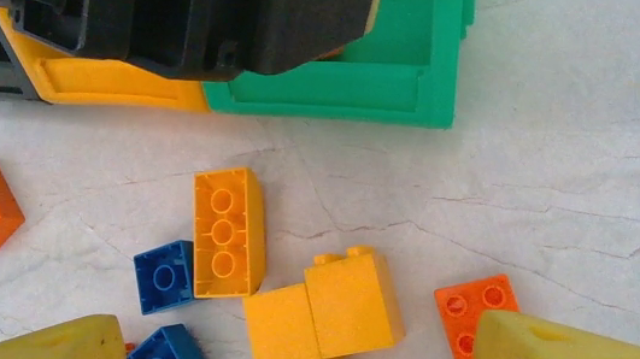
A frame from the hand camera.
left or right from the jaws to the yellow brick @ (352, 296):
Right.
TCP approach offset of the yellow brick @ (352, 296):
9 cm.
